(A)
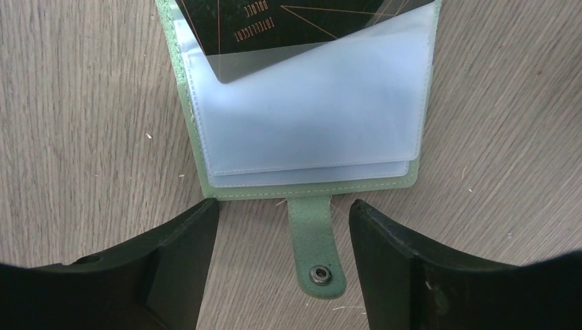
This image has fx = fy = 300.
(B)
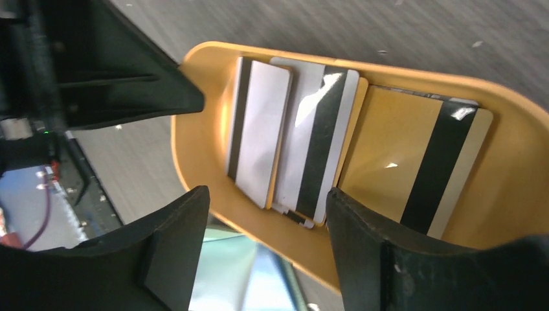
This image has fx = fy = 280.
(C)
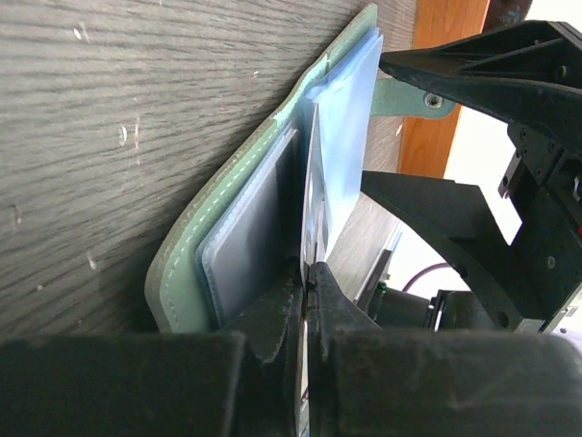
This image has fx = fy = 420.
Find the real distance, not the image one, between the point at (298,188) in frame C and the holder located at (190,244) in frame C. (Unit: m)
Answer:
about 0.06 m
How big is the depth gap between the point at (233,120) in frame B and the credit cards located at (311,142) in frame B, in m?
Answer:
about 0.03 m
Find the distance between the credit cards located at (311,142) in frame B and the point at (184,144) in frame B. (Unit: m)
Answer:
about 0.09 m
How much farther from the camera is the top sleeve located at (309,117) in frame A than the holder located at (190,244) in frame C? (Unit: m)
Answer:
0.04 m
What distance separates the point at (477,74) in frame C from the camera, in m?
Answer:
about 0.17 m
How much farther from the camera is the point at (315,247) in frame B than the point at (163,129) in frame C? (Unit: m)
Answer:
0.08 m
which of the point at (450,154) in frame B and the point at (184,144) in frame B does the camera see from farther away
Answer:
the point at (184,144) in frame B
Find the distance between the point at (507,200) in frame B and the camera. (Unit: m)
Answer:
about 0.12 m
